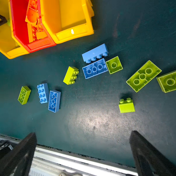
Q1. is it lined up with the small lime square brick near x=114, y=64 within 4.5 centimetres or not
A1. no

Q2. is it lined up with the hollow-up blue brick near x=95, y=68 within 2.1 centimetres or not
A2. no

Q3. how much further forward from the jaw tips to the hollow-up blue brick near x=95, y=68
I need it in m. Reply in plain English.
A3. The fingertips would come level with the hollow-up blue brick near x=95, y=68 after a forward move of 0.194 metres.

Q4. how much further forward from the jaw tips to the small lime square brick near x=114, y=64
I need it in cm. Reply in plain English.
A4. Along the tool axis, the small lime square brick near x=114, y=64 sits beyond the tool tip by 17.6 centimetres.

